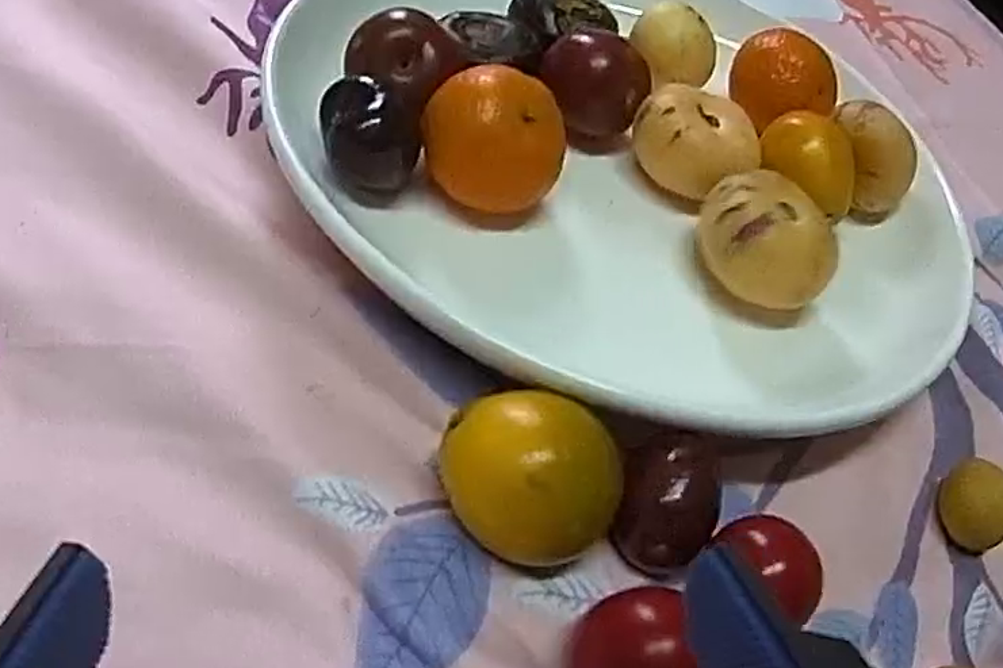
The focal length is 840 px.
1. Which way should the dark plum slide to get farther from the centre of the photo, left or right?
right
2. If the dark plum gets towed away from the middle of the image, which side goes first, right or left?
right
